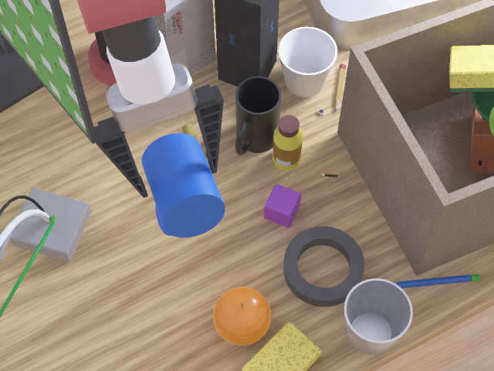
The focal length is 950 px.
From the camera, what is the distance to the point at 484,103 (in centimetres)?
134.0

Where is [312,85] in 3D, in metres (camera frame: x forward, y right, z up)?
(1.461, 0.100, 0.154)

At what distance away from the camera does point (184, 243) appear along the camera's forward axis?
138.2 centimetres

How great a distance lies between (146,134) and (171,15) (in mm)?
205

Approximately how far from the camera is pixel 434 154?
57.03 inches

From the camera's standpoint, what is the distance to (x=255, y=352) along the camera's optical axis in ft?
4.281

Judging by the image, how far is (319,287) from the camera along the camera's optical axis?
1.324 m

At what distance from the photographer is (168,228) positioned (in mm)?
1086

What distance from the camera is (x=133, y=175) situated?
1066mm

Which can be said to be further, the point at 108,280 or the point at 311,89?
the point at 311,89

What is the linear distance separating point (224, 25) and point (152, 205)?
28.4 cm

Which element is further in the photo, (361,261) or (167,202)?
(361,261)

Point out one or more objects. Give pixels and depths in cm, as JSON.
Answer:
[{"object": "bottle", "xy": [287, 143], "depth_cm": 137.4}, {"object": "pencil", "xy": [340, 85], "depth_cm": 150.1}]

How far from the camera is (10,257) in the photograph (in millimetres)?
1372

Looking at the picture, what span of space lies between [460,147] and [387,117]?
259 mm

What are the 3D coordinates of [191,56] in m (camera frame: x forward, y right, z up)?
(1.477, -0.086, 0.201)

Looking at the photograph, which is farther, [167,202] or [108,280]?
[108,280]

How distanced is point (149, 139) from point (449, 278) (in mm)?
497
